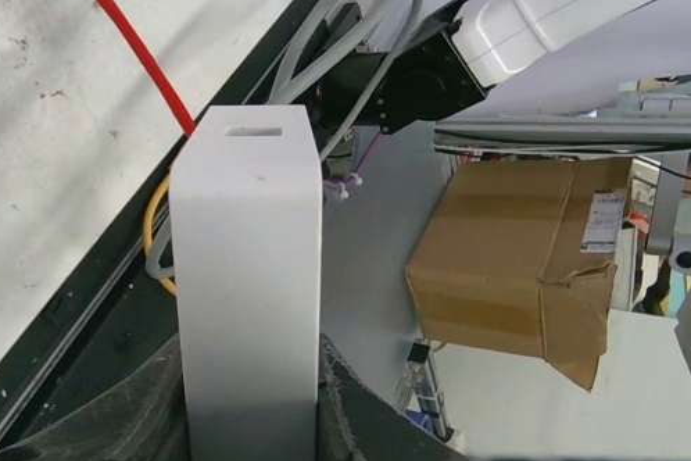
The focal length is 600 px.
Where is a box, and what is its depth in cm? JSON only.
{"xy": [511, 267], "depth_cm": 75.5}
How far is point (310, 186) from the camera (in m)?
0.087
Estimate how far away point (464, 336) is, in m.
0.850
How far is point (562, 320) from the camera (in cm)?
73.6
